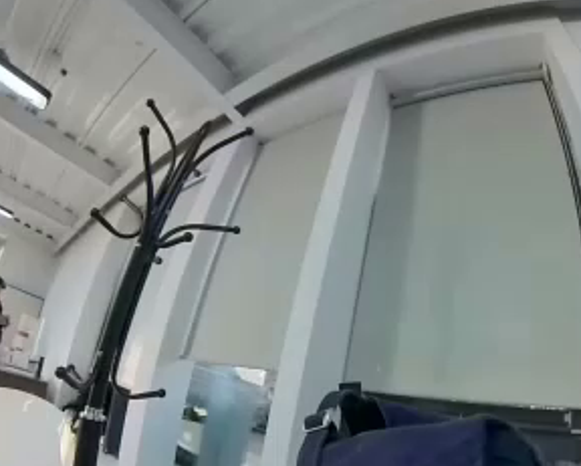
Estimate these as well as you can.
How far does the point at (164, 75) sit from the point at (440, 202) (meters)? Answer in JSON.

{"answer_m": 2.18}

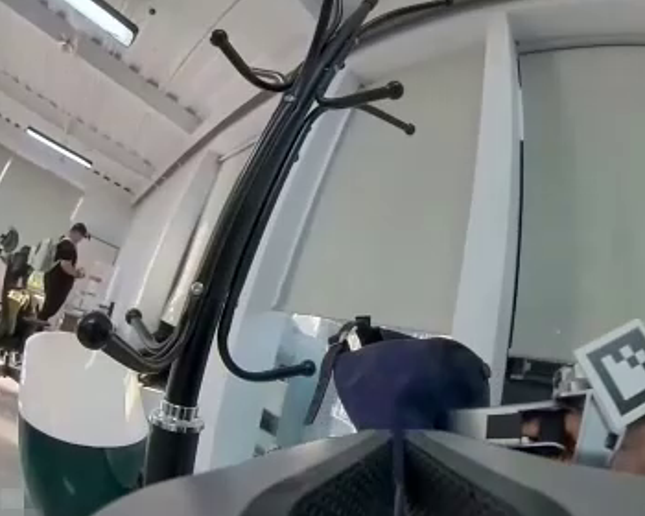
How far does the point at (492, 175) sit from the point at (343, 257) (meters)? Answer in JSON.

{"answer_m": 0.60}

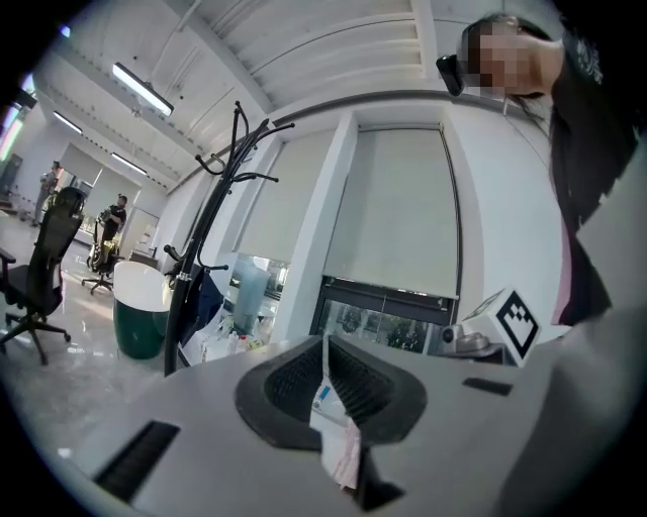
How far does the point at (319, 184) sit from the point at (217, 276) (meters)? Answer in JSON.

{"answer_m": 1.12}

